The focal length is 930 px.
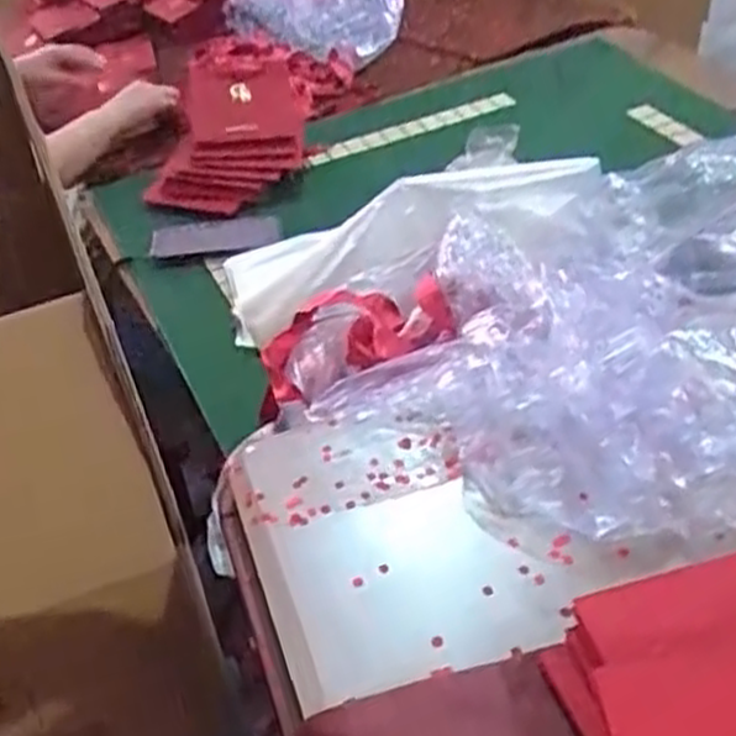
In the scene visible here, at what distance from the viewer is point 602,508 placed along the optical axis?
451 mm

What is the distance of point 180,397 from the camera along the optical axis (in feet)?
4.02

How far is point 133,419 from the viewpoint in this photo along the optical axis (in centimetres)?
62.2

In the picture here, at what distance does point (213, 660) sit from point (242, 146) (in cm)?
77.8

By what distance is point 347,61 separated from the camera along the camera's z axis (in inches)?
61.14

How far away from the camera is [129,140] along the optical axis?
1.43 meters

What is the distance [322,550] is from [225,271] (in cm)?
62.2

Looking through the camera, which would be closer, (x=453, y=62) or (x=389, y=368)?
(x=389, y=368)

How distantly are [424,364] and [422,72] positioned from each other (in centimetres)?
113.5

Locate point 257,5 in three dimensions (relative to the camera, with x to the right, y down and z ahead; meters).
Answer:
(-0.202, -0.664, 1.662)

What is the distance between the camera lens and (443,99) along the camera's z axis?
142.4 cm

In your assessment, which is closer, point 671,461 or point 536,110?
point 671,461

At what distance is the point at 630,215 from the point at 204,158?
1.940 feet

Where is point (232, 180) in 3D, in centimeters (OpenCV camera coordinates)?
(-18.5, -25.6, 124.9)

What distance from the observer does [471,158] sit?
1024 mm

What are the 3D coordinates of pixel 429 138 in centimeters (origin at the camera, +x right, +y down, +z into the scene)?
(8.9, -33.4, 133.9)

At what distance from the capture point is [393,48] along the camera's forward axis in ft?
5.11

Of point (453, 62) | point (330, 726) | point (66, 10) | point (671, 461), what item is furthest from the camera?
point (66, 10)

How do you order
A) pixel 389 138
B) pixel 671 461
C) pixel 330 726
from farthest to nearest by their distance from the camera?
pixel 389 138 → pixel 671 461 → pixel 330 726

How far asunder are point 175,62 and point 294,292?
2.788ft

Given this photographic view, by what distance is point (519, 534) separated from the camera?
0.46 m

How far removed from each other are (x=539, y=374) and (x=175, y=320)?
28.76 inches

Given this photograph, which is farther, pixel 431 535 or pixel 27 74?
pixel 27 74
